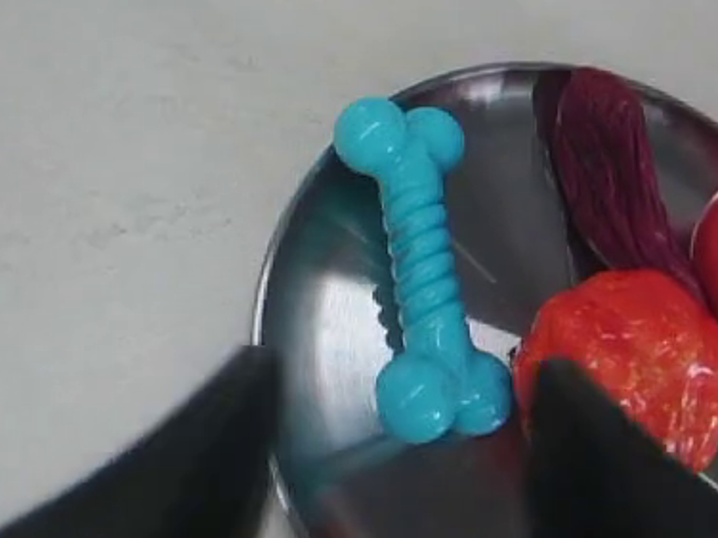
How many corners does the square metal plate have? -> None; the plate is round.
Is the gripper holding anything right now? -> It doesn't appear to be holding anything, as its blurry dark fingers are spread apart.
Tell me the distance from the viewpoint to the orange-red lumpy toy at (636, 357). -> 334 mm
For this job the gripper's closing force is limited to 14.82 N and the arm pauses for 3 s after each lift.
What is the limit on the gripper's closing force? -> The closing force is limited to 14.82 N.
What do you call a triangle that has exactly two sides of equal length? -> It is called an isosceles triangle.
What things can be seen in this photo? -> A turquoise bone-shaped object, a lumpy red-orange object, a stringy maroon object and part of another red object are on a metal plate on a pale surface, with dark blurry gripper fingers in front.
